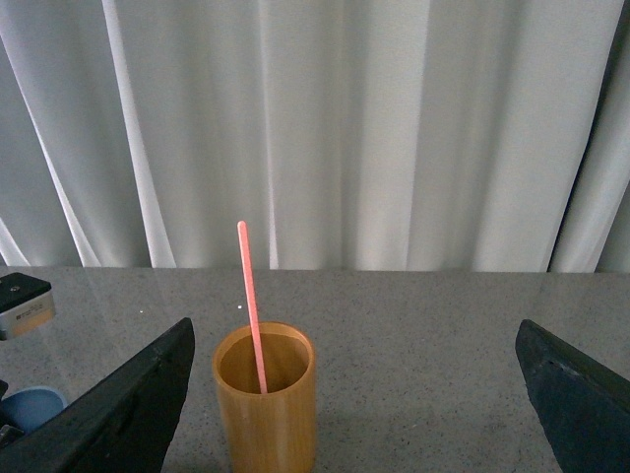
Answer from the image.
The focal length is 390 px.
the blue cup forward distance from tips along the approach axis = 12.8 centimetres
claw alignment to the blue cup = 24.0 centimetres left, then 20.5 centimetres down
